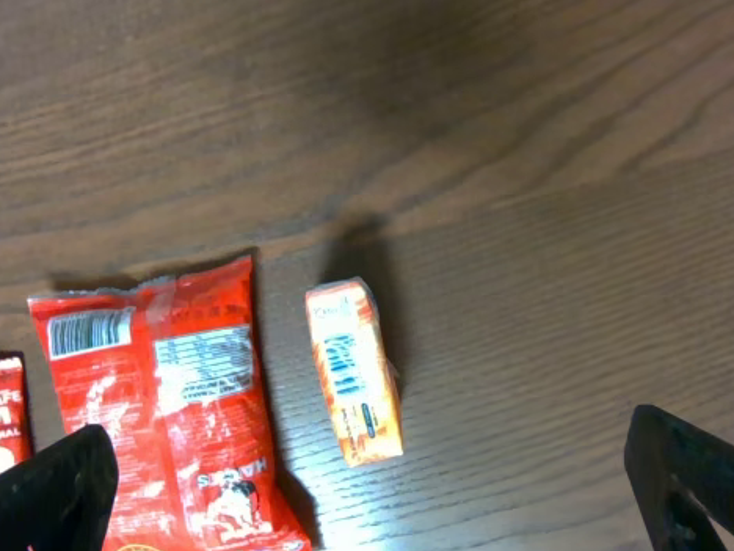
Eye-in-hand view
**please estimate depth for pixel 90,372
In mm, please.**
232 millimetres.

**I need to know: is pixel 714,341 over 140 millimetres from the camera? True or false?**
true

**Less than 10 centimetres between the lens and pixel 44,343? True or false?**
false

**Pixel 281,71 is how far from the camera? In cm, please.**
Maybe 25.9 centimetres.

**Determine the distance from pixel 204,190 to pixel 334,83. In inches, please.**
That's roughly 3.4 inches.

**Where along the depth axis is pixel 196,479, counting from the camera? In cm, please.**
Depth: 23.4 centimetres.

